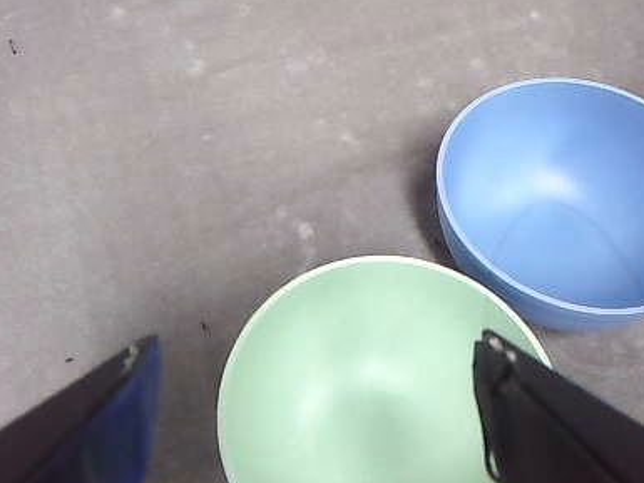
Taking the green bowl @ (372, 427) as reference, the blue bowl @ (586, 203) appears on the right side in the photo.
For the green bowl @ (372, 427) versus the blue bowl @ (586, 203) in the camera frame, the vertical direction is down.
